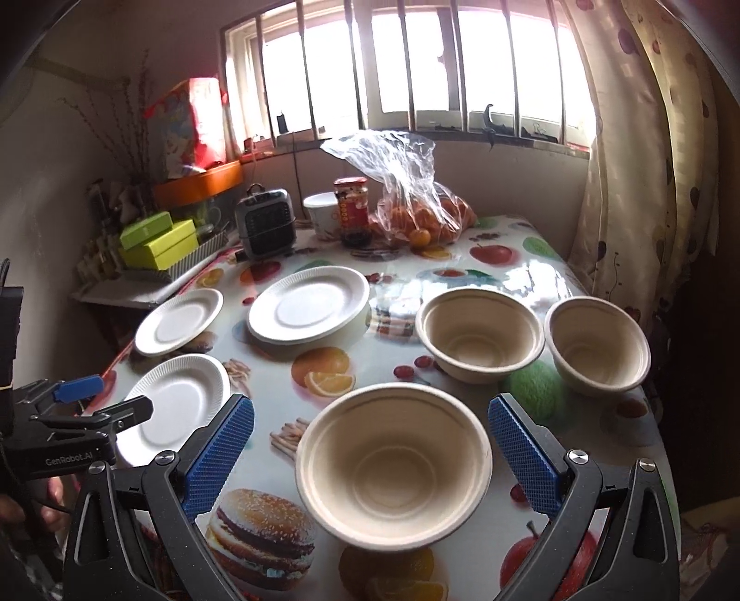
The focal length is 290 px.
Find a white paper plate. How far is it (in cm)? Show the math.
Pixel: (309, 303)
Edges: (250, 330), (366, 279)
Size in the image = √((366 − 250)² + (330 − 279)²) = 127 px
Physical size ≈ 17.3 cm
Distance = focal length × physical size / size in the image = 290 × 17.3 / 127 = 39.5 cm
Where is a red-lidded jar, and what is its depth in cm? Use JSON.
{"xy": [350, 191], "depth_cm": 49.3}
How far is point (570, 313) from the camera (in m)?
0.27
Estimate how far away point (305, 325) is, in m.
0.36
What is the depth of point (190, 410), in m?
0.26
